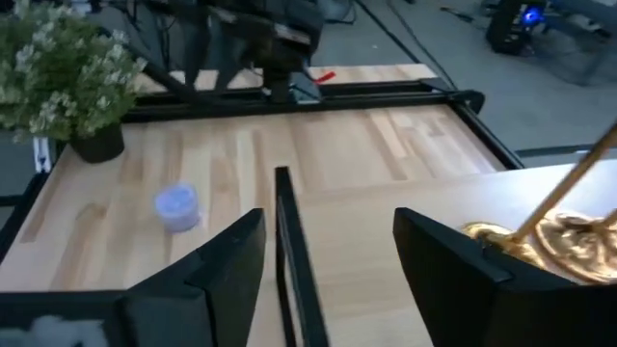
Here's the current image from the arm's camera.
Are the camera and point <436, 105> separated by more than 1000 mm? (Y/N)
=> N.
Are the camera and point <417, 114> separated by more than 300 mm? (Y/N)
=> Y.
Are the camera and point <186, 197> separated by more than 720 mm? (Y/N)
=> N.
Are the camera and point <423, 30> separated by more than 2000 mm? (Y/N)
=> Y.
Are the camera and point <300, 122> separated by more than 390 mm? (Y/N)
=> Y.
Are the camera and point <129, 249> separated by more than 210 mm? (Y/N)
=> Y.
